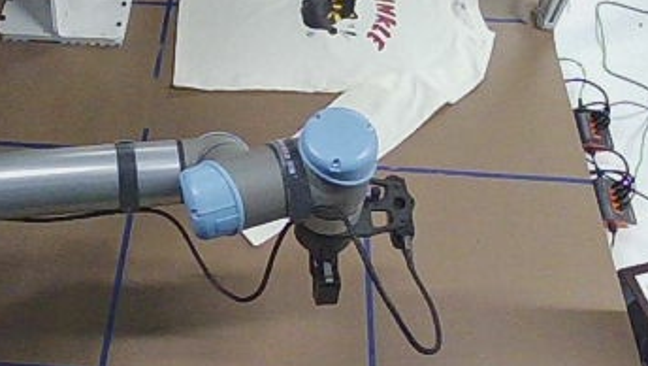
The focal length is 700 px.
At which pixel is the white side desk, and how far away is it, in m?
(630, 14), 1.622 m
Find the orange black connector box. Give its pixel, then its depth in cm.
(592, 123), 138.1 cm
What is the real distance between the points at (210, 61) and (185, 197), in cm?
76.2
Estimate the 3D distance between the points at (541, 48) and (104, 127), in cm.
88.5
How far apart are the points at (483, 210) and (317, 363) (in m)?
0.40
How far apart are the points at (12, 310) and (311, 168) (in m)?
0.63
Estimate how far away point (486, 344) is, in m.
1.05
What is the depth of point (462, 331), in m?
1.06
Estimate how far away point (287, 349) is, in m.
1.04
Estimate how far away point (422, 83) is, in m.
1.33
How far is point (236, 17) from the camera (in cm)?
145.3
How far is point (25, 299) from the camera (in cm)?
109.0
